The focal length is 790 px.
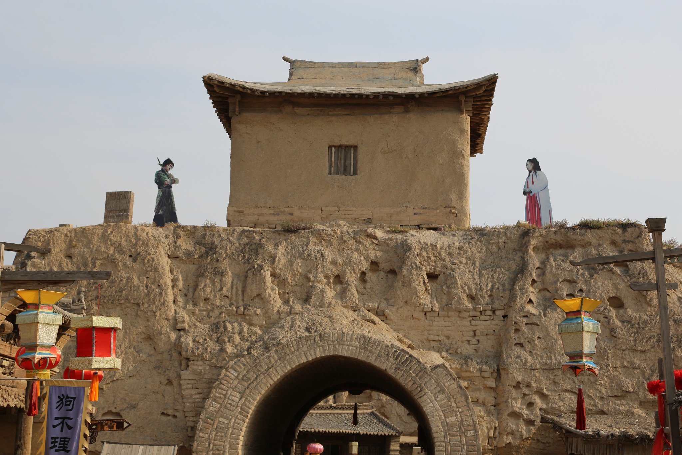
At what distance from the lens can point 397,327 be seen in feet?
41.4

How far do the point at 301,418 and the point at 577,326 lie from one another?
8809 millimetres

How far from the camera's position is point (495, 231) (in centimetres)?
1325

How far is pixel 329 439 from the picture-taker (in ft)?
86.6

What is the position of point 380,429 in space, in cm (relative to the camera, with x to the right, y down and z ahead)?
(133, 679, 2639)

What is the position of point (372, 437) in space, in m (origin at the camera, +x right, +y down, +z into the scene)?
(1.06, 7.10, 26.64)

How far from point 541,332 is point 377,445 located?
1583 centimetres

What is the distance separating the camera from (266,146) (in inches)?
589

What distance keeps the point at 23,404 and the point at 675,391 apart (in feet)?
28.8

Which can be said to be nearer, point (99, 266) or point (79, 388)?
point (79, 388)

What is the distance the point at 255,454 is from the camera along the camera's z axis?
13.3m

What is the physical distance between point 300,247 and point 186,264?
193 cm

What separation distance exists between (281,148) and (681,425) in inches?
330

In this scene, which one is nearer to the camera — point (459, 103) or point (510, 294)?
point (510, 294)

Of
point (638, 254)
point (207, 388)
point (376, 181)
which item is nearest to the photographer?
point (638, 254)

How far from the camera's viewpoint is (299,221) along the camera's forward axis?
567 inches

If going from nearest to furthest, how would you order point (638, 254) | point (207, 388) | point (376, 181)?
point (638, 254) < point (207, 388) < point (376, 181)

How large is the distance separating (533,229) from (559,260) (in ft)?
2.22

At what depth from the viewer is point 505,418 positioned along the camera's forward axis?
11.9 metres

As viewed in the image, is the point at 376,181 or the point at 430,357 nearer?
the point at 430,357

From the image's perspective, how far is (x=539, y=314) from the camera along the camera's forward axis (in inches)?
490

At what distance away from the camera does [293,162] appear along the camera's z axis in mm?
14859

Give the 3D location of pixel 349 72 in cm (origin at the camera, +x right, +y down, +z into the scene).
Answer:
(18, -323, 1638)
